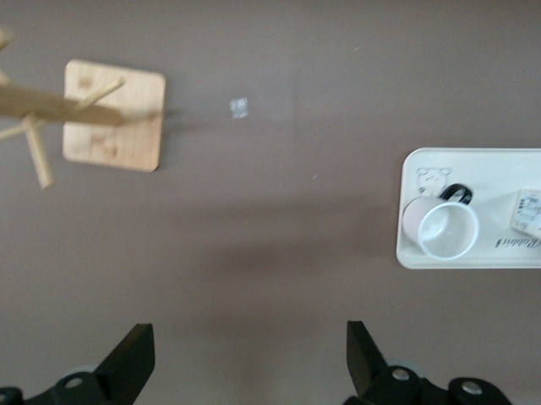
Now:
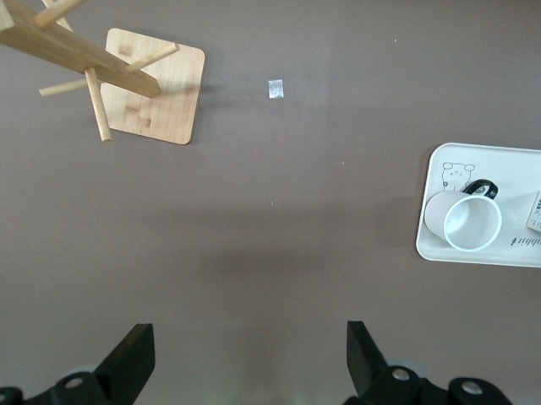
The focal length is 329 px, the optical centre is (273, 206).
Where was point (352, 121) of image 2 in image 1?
[320, 134]
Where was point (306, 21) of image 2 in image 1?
[264, 37]
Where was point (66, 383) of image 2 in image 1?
on the gripper
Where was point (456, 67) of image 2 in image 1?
[423, 70]
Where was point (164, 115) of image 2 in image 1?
[129, 143]
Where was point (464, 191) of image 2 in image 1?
[440, 196]
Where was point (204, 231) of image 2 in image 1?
[181, 254]
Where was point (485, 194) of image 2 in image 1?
[460, 200]
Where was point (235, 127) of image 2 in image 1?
[202, 149]
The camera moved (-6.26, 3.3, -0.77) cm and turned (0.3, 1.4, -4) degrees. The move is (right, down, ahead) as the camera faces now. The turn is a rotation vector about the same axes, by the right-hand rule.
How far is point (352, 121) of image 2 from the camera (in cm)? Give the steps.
In image 1: (320, 134)
Lens distortion: small
With the camera's turn undone = (320, 134) rotated by (-0.3, -1.4, 4) degrees = (317, 139)
Shift in x = 317 - 352 = -35 px
Pixels from centre = 317 - 273 = 44 px
Depth = (focal length * move right - pixels from centre * move ahead) / shift = (329 * (-6.26) - 44 * (-0.77)) / (-35) = (-2059.54 - (-33.88)) / (-35) = -2025.66 / (-35) = 57.9 cm
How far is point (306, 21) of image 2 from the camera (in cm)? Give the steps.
In image 1: (264, 37)
Lens distortion: small
With the camera's turn undone = (264, 37) rotated by (-0.3, -1.4, 4) degrees = (268, 39)
Shift in x = 268 - 306 = -38 px
Pixels from centre = 268 - 273 = -5 px
Depth = (focal length * move right - pixels from centre * move ahead) / shift = (329 * (-6.26) - (-5) * (-0.77)) / (-38) = (-2059.54 - 3.85) / (-38) = -2063.39 / (-38) = 54.3 cm
